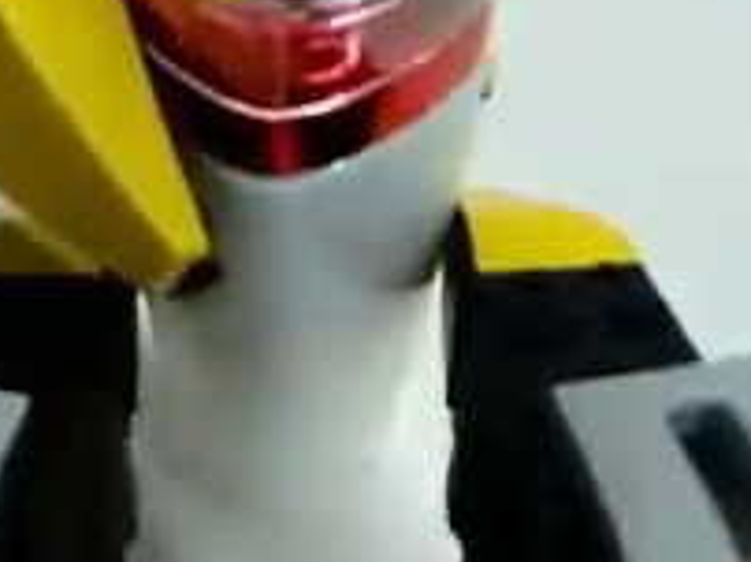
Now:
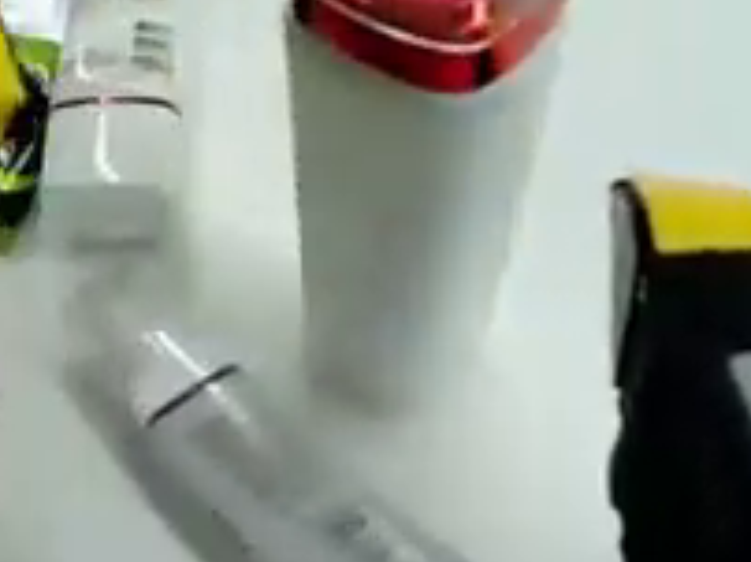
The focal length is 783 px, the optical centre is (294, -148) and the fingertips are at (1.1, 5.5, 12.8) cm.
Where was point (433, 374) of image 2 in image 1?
[310, 466]
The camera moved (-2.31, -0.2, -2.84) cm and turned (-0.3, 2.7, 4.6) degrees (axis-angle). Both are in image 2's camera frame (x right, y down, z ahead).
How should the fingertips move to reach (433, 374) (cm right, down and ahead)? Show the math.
Same point in image 1: (310, 466)
Lens distortion: too large to triangulate
Depth: about 15.2 cm
Right of the camera: about 3.2 cm
Down from the camera: about 12.2 cm
Offset = (right, down, depth) - fingertips = (3.2, 12.2, 15.2) - (1.1, 5.5, 12.8) = (2.1, 6.7, 2.4) cm
Between the fingers? no
